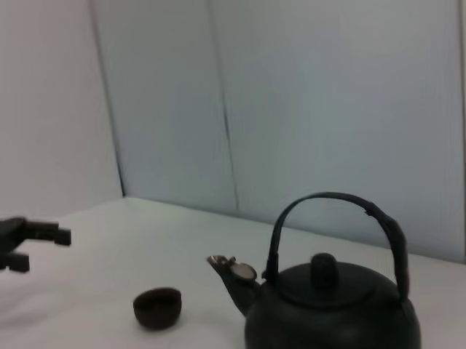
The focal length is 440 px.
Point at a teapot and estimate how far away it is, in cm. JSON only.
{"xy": [336, 313], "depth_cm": 31.4}
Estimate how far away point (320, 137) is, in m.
0.662
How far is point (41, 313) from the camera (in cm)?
54.0
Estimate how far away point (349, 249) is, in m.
0.635
